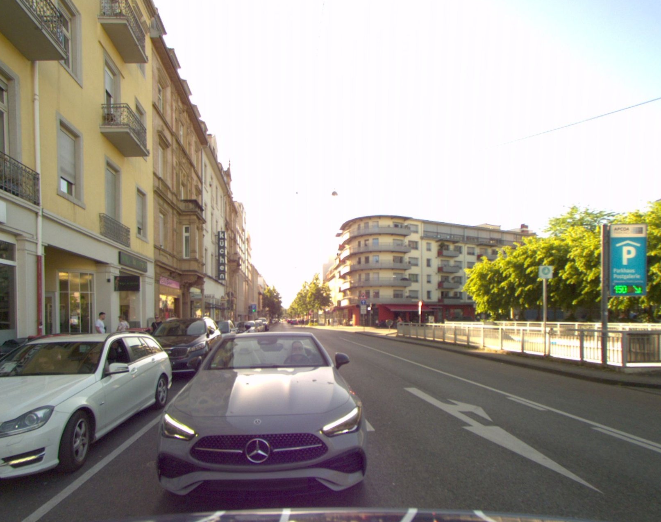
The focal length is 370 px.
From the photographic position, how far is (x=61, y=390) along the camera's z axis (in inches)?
150

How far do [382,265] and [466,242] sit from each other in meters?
20.2

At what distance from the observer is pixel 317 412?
10.2 ft

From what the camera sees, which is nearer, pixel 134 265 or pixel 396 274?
pixel 134 265

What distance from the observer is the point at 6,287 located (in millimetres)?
8598

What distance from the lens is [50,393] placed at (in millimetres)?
3686

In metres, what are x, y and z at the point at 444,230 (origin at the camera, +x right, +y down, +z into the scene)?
(19.53, -4.87, 70.82)

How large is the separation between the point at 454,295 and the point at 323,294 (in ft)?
85.8

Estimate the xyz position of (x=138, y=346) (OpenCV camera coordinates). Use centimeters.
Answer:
(-337, 147, 601)

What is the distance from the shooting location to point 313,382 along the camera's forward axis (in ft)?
13.6

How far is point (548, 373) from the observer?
446 inches

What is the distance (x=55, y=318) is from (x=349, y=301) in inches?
2111

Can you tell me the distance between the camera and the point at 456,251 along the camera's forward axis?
69999mm

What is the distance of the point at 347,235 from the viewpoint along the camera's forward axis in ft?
218

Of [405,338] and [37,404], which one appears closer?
[37,404]

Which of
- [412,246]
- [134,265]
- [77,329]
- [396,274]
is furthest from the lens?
[412,246]

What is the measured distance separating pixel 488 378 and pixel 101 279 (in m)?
13.6

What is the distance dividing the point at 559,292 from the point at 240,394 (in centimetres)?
3046

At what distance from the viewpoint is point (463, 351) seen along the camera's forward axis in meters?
17.0

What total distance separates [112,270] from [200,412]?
513 inches

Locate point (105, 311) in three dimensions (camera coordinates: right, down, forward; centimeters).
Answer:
(-864, 187, 1325)

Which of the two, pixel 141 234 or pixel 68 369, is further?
pixel 141 234

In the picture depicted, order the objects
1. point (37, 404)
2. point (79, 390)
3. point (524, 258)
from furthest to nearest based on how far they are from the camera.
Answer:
point (524, 258), point (79, 390), point (37, 404)
